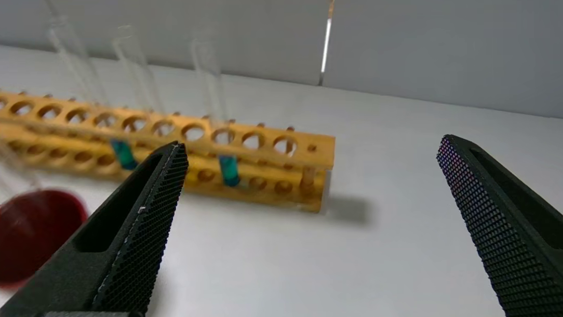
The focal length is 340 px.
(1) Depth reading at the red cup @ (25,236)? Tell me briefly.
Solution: Depth: 281 mm.
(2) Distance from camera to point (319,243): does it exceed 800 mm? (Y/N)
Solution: N.
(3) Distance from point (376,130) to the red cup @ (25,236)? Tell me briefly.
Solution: Roughly 395 mm in a straight line.
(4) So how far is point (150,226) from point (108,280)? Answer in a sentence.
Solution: I get 21 mm.
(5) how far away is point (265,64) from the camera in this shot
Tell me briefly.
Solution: 497 mm.
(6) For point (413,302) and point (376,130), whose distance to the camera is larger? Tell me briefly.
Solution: point (376,130)
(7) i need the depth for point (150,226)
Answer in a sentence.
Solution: It's about 92 mm away.
